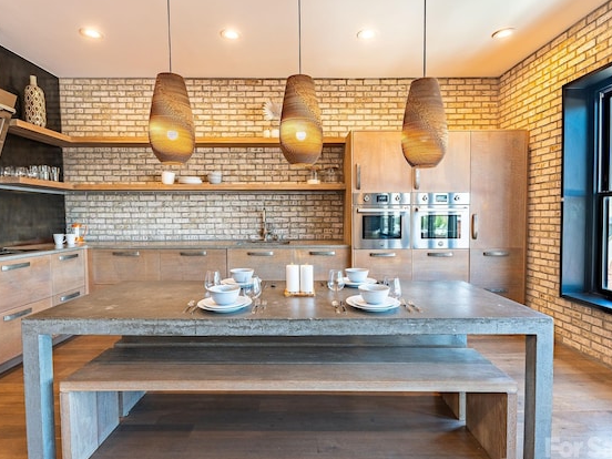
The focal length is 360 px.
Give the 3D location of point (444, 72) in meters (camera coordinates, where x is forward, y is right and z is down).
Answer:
(4.29, 1.64, -1.85)

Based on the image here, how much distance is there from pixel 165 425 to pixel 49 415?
0.64 metres

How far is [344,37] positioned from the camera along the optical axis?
3.44 metres

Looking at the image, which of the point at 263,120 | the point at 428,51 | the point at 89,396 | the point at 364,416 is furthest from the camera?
the point at 263,120

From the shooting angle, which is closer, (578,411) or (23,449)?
(23,449)

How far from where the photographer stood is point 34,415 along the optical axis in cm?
165

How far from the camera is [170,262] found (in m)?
3.93

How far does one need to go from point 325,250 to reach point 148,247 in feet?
6.37

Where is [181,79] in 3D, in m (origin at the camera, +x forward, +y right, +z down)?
(1.83, -0.63, -0.76)

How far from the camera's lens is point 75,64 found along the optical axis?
400 centimetres

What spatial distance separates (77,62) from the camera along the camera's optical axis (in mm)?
3944

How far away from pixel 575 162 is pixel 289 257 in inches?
113

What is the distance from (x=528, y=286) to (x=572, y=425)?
2045 millimetres

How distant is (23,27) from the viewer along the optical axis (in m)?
3.23

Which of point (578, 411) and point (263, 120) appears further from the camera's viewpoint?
point (263, 120)

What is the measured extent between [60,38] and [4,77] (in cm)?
74

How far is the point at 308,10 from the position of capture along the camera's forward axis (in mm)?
2997

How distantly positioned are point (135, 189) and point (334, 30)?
268cm

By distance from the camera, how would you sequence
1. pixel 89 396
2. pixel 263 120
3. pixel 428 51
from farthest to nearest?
pixel 263 120
pixel 428 51
pixel 89 396

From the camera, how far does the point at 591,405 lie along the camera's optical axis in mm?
2331

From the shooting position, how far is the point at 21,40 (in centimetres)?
346

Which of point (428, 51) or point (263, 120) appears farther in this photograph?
point (263, 120)

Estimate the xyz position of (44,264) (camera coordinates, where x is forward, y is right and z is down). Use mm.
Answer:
(3292, -2405, 324)
